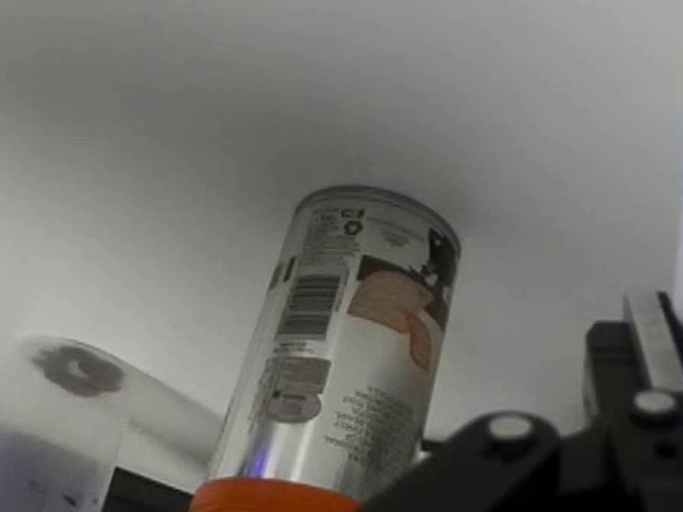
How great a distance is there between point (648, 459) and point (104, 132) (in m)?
0.330

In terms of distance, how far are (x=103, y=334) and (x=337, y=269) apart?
9.54 inches

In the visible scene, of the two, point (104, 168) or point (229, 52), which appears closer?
point (229, 52)

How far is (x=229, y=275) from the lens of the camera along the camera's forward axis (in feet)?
1.594

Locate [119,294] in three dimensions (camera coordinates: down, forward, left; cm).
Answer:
(2.0, 53.2, 11.1)

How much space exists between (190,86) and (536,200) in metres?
0.135

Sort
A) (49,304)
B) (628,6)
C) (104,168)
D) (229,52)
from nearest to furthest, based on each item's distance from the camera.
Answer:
(628,6)
(229,52)
(104,168)
(49,304)

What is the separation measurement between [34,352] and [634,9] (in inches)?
17.45

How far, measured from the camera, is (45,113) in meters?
0.409

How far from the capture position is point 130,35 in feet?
1.163

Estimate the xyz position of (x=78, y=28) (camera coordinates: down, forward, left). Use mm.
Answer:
(-78, 359, 88)

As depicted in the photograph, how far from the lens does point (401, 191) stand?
394mm

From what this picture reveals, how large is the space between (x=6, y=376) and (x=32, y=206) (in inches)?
7.13

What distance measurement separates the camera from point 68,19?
357mm

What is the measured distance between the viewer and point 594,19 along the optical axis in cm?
29.4

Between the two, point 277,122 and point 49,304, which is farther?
point 49,304

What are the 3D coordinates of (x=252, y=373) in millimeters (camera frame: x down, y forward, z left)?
(43, 370, 31)

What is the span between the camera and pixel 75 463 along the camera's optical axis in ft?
1.907

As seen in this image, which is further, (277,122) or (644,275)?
(644,275)

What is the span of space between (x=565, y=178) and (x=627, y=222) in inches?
1.35

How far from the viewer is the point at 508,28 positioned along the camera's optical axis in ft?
1.002

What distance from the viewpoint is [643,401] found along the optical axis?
12.4 centimetres

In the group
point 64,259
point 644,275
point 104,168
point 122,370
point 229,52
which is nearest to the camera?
point 229,52
